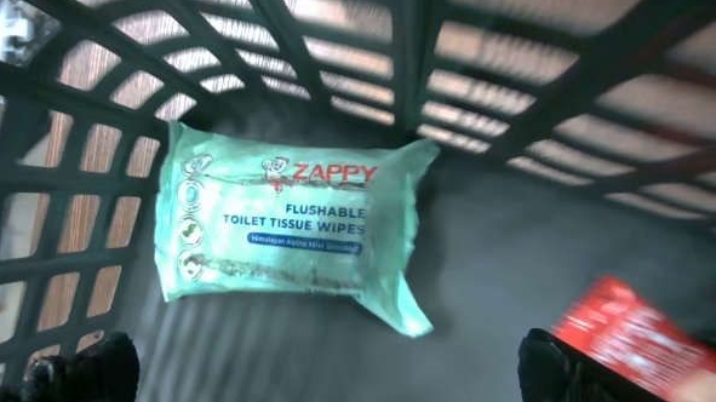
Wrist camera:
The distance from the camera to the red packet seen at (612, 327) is 15.5 centimeters.
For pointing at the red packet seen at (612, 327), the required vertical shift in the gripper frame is down.
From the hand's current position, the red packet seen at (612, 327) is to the right.
